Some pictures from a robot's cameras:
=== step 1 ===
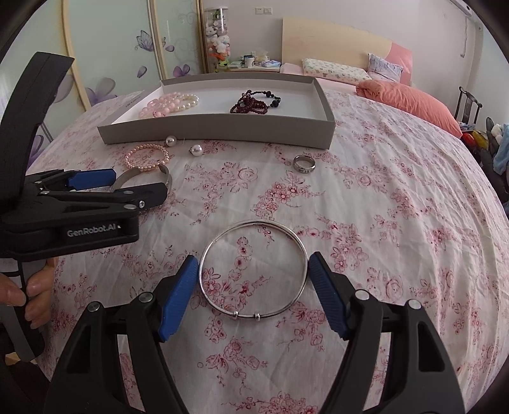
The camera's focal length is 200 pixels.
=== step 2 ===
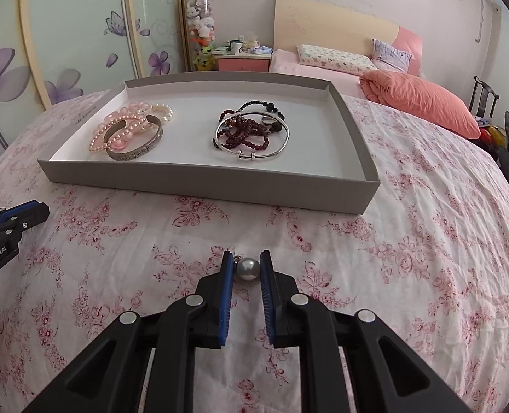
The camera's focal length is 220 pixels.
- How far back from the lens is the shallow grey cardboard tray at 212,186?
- 5.7 in
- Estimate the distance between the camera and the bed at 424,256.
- 5.0 in
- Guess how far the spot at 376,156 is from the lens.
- 8.0 in
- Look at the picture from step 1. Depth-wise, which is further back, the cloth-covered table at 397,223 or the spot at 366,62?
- the spot at 366,62
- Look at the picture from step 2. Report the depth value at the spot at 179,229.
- 5.6 in
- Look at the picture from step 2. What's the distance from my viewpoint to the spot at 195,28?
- 55.2 in
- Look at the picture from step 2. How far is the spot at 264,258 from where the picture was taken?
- 4.3 in
